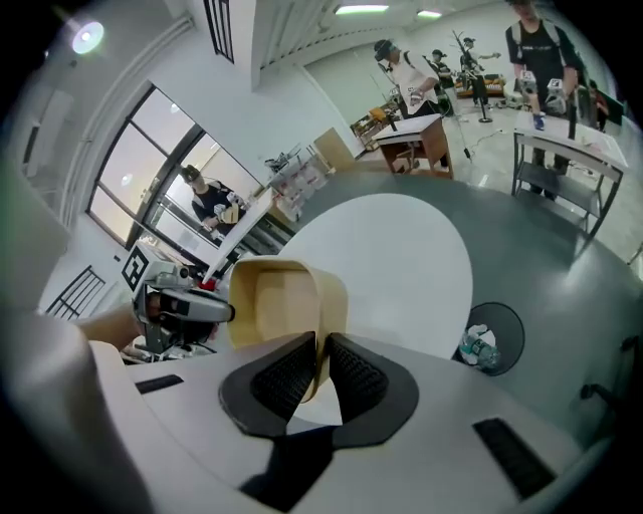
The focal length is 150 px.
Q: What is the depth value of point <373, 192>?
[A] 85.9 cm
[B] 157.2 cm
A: [B]
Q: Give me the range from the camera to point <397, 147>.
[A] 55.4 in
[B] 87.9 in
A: [A]
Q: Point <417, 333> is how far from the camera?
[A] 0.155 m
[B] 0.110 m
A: [A]
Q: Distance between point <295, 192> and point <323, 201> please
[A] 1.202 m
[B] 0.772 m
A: [B]
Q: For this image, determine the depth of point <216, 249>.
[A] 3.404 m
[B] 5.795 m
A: [A]
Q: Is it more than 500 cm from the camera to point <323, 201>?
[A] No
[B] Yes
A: [A]
